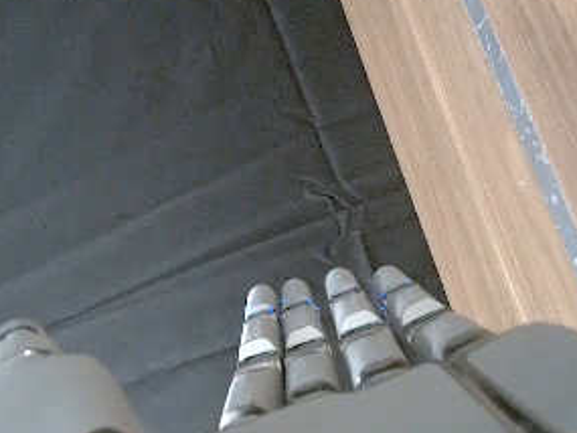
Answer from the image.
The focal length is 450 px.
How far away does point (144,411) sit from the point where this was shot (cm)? Close to 52.1 centimeters.
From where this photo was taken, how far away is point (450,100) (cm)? 39.9 centimeters from the camera.
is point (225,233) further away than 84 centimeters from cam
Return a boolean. False
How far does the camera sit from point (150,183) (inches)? I'd say 23.8 inches.
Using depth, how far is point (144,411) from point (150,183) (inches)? approx 10.8 inches
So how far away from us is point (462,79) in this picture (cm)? Roughly 36.8 centimeters from the viewpoint.
